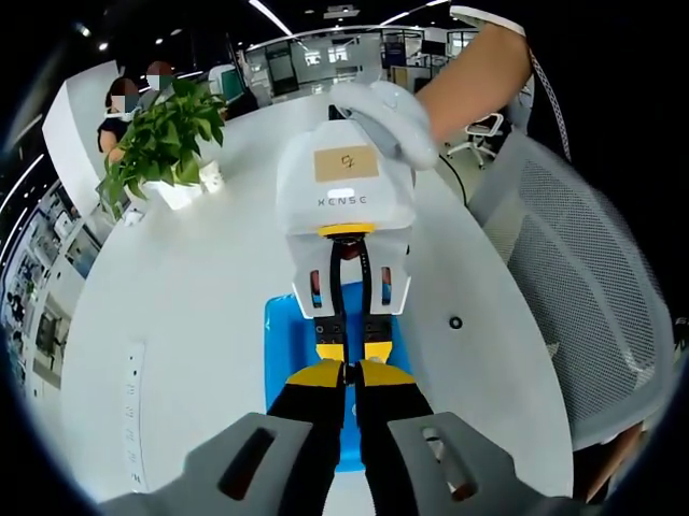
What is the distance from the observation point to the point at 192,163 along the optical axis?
1.261 ft

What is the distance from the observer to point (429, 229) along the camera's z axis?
32.1 centimetres

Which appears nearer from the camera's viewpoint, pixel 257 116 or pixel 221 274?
pixel 221 274

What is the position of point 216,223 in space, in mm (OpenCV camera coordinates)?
(-267, -73, 407)

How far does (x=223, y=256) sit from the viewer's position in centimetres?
34.0

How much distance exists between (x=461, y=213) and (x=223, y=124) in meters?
0.63

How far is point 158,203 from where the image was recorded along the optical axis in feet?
1.83

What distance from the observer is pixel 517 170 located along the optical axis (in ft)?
0.85

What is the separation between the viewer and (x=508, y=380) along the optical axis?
6.74 inches

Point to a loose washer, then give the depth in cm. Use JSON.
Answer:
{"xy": [455, 321], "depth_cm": 22.7}

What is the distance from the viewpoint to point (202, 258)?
0.34m

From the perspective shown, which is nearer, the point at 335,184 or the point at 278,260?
the point at 335,184

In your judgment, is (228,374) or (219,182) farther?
(219,182)

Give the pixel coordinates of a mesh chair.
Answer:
[603,269]

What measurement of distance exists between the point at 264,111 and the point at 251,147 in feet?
2.50

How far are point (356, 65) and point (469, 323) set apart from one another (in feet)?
17.59

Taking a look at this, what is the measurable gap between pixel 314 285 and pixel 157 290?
1.206 feet

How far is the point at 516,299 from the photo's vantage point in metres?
0.23

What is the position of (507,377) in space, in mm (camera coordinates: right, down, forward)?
(172, 128, 173)
